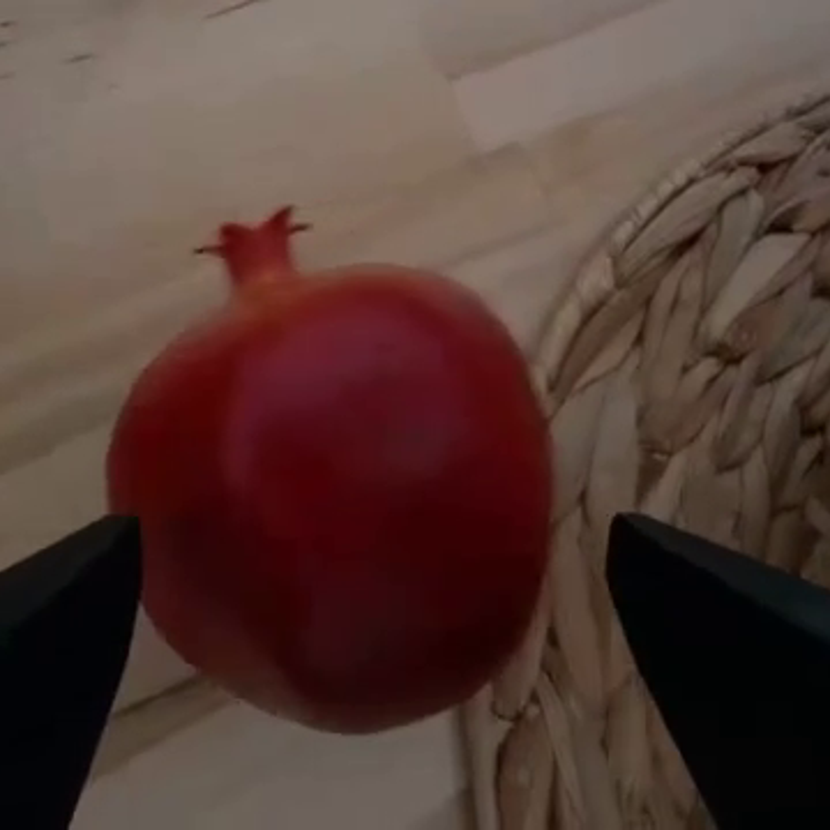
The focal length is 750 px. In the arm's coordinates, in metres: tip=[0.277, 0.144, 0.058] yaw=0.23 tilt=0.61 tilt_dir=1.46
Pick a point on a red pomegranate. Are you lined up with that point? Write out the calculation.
Red pomegranate: pixel (335, 485)
Spot straight below the gripper: (388, 548)
Error right in the picture ≈ -0.011 m
Error up in the picture ≈ 0.008 m
Picture right, in the arm's axes = (cos(yaw), sin(yaw)) = (cos(0.23), sin(0.23)) = (0.974, 0.228)
Picture up, in the arm's axes = (-sin(yaw), cos(yaw)) = (-0.228, 0.974)
Move = error right × picture right + error up × picture up = -0.011 × (0.974, 0.228) + 0.008 × (-0.228, 0.974) = (-0.013, 0.005) m
New position = tip + move = (0.277, 0.144) + (-0.013, 0.005) = (0.264, 0.149) m
Length of the move = √((-0.013)² + 0.005²) = 0.014 m
Lined up (within 0.02 m)? 0.014 < 0.02, so yes
